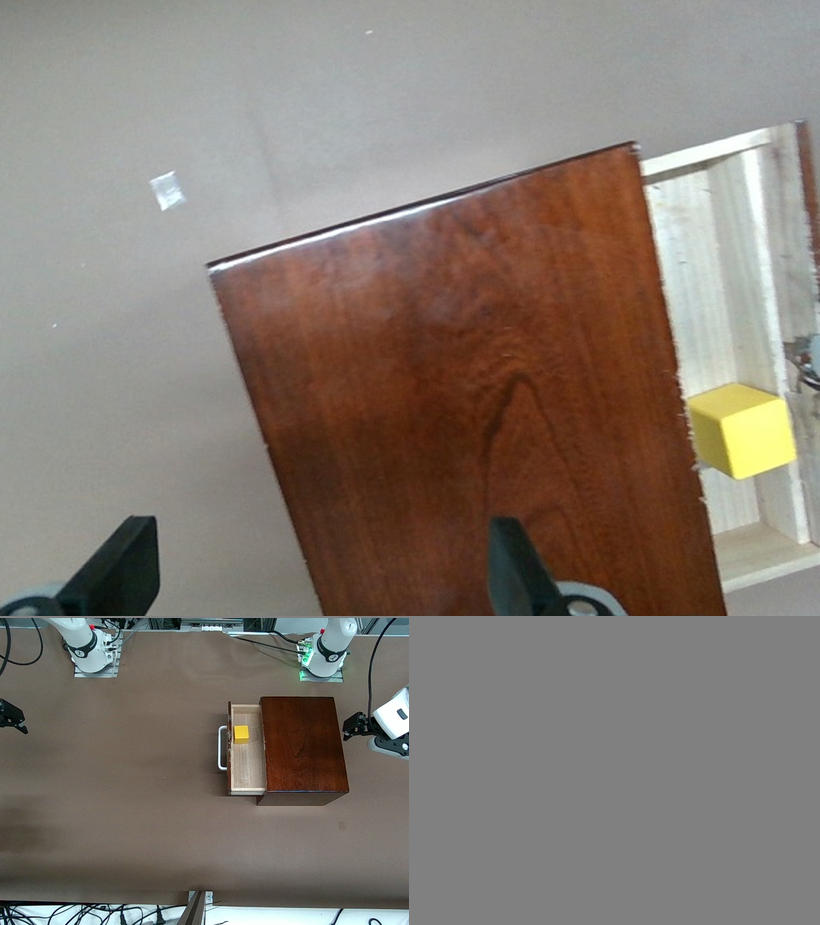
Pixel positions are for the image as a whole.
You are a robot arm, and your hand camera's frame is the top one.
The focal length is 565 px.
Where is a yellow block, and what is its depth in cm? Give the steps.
Pixel: (742, 429)
Edges: (730, 384), (753, 475)
Size in pixels = √((753 - 730)² + (475 - 384)²) = 94 px
Physical size ≈ 6.9 cm
Distance from the camera = focal length × physical size / size in pixels = 565 × 6.9 / 94 = 41.5 cm
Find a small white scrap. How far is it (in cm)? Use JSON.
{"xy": [169, 192], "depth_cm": 51.2}
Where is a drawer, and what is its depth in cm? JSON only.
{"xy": [724, 249], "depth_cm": 41.5}
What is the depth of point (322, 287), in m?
0.33
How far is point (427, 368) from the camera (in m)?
0.34
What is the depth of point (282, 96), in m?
0.50
